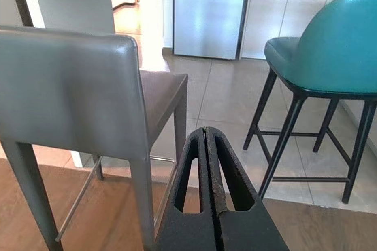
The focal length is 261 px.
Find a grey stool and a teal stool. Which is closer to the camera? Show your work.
Grey stool: at (57, 89), depth ~ 50.2 cm
Teal stool: at (344, 49), depth ~ 73.9 cm
Depths: 50.2 < 73.9
Answer: grey stool
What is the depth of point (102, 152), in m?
0.579
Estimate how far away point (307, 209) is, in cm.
115.6
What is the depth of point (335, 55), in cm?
75.5
